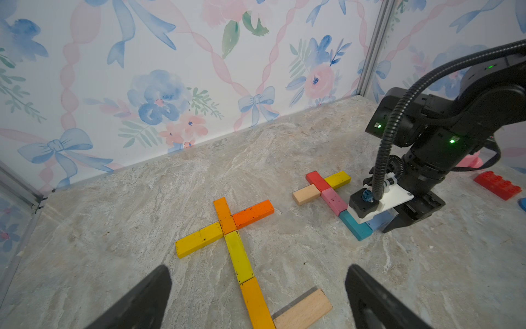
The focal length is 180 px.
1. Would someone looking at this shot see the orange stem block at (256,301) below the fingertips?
yes
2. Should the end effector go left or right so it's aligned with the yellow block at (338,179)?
right
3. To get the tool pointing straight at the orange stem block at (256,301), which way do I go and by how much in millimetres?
5 to the left, 217 down
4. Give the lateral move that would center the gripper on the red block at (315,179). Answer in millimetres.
140 to the right
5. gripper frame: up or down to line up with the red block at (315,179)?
down
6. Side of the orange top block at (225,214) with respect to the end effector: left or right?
left
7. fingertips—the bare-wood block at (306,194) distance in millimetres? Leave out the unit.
349
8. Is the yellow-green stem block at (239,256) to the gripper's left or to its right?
left
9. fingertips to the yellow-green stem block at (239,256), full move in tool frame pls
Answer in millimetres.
37 to the left, 200 down, 169 forward
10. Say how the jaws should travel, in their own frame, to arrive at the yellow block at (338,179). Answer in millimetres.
196 to the right, 144 down, 329 forward
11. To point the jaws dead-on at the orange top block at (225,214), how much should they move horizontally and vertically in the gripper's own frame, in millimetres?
74 to the left, 178 down
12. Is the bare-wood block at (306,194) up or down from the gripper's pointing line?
down
